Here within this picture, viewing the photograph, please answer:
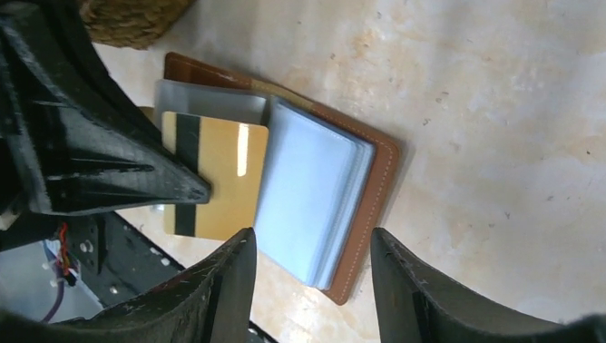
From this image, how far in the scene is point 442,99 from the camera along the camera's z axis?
6.85 inches

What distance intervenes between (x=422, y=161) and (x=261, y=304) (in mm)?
163

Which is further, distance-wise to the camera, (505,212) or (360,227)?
(360,227)

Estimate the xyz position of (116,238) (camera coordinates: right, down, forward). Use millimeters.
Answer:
(-184, 66, 396)

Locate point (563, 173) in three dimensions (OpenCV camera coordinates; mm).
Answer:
(104, 1, 150)

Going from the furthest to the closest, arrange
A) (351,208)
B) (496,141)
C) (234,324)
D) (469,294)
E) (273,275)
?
1. (273,275)
2. (351,208)
3. (496,141)
4. (234,324)
5. (469,294)

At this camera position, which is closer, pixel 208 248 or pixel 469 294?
pixel 469 294

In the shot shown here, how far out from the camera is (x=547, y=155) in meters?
0.152

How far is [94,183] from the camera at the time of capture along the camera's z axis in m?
0.211

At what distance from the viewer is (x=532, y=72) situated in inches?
5.92

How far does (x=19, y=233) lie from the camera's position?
0.414m

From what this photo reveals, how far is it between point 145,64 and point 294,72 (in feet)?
0.484

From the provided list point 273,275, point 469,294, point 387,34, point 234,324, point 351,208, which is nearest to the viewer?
point 469,294

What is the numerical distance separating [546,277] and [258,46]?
0.192m

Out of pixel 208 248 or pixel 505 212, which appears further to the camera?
pixel 208 248

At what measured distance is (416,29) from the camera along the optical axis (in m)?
0.176

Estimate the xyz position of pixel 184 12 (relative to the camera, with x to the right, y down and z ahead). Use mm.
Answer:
(-79, -107, 269)

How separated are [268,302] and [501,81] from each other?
0.204 metres

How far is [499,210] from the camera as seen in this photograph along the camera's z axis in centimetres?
16.8

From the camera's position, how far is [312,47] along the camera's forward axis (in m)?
0.212

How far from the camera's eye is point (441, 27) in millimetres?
169

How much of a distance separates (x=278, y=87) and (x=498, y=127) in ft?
0.392

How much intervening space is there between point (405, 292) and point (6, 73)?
0.575 feet
